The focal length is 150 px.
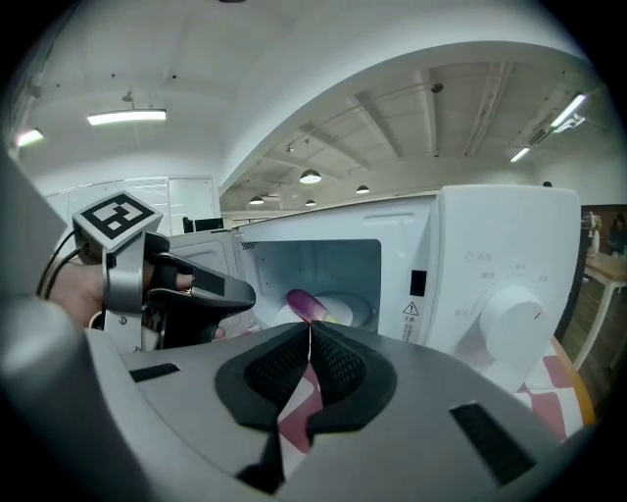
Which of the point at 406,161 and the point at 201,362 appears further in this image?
the point at 406,161

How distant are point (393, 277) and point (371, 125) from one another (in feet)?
13.260

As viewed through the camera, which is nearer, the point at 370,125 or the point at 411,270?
the point at 411,270

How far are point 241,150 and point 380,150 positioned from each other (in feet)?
12.664

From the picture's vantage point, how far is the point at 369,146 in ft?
11.710

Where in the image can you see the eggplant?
(306, 306)

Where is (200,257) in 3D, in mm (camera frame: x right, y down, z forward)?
(-207, 17, 238)

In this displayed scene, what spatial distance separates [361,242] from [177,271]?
0.356 metres

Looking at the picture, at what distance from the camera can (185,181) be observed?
7.416 ft

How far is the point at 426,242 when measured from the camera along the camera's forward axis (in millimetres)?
91

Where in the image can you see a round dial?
(508, 319)

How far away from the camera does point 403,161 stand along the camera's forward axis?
3939 millimetres

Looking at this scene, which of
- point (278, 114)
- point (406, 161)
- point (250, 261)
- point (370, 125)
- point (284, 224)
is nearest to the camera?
point (284, 224)

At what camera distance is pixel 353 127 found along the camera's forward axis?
2820 mm

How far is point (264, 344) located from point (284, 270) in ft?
1.087

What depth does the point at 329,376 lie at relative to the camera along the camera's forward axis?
76 millimetres

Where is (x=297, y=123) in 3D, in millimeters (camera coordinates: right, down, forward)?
(-147, -1266, 1234)

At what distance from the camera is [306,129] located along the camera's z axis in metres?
2.674

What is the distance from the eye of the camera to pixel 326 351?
0.081 meters
